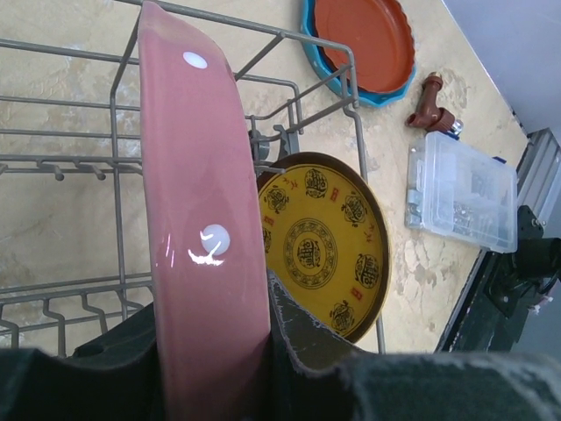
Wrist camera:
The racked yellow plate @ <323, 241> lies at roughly 29 centimetres from the camera.
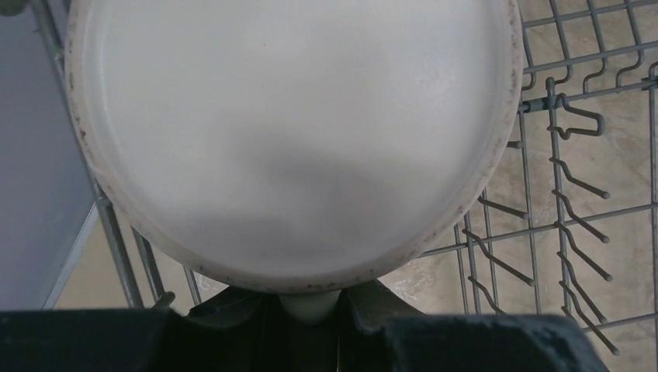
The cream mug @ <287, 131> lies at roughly 8 centimetres from the camera.
